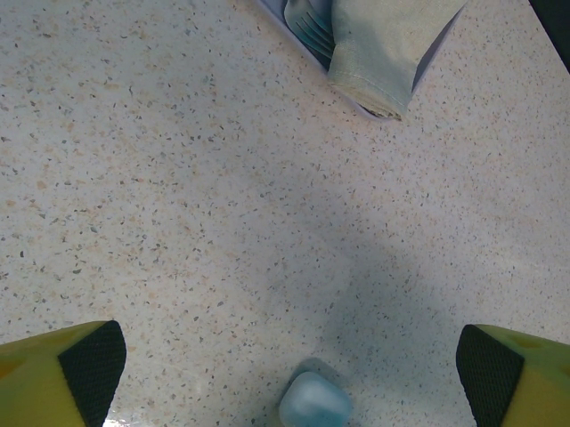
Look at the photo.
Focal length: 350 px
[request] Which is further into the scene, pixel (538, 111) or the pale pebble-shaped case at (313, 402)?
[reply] Pixel (538, 111) is the more distant one.
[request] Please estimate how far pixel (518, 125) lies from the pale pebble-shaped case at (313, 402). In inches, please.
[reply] Roughly 14.5 inches in a straight line.
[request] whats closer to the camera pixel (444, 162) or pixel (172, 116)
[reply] Pixel (172, 116) is closest.
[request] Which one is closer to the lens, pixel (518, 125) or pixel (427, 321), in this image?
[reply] The nearer one is pixel (427, 321).
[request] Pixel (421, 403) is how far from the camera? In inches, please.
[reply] It's roughly 13.5 inches from the lens.
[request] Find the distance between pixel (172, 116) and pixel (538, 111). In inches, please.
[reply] Estimated: 16.6 inches.
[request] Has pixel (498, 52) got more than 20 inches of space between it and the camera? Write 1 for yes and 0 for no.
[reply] 0
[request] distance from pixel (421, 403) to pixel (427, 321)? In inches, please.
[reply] Best guess: 3.3 inches.
